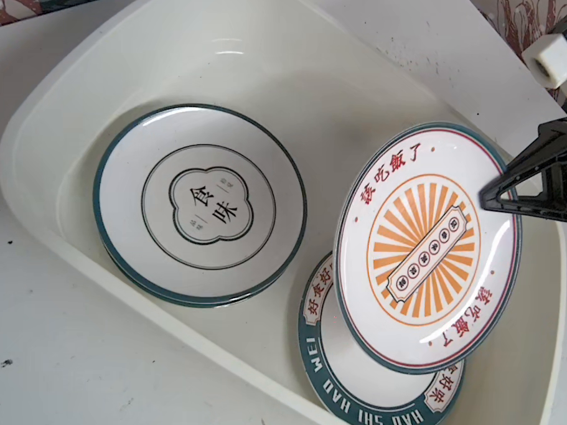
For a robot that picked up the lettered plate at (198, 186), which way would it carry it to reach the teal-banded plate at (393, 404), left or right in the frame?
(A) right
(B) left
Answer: A
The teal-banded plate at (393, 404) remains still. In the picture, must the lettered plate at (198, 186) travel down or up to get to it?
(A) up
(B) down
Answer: B
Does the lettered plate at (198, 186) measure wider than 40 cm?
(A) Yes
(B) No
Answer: B
